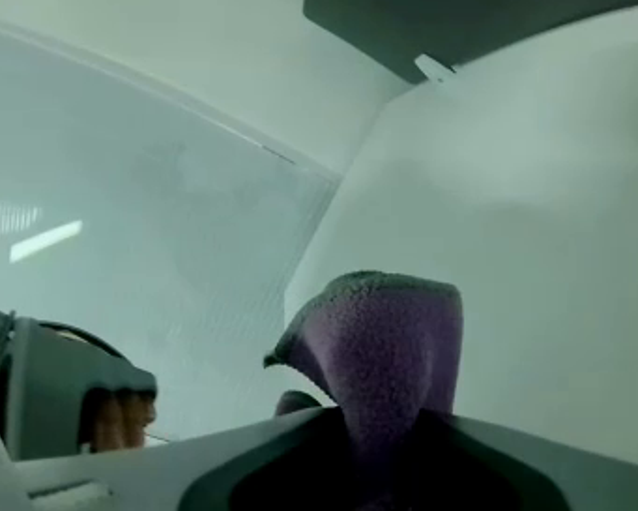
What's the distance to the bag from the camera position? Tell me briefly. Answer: No bag in view, so I can't say.
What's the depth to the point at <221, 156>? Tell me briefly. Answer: The point at <221, 156> sits 78.5 cm from the camera.
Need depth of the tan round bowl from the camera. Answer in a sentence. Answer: This image doesn't seem to have a tan round bowl in it.
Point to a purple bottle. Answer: There isn't a purple bottle in this view.
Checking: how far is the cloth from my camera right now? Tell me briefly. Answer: From the lens, the cloth is about 8.6 cm away.
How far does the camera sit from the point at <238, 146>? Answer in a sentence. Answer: Judging by eye, the point at <238, 146> is 78.0 cm from the camera.
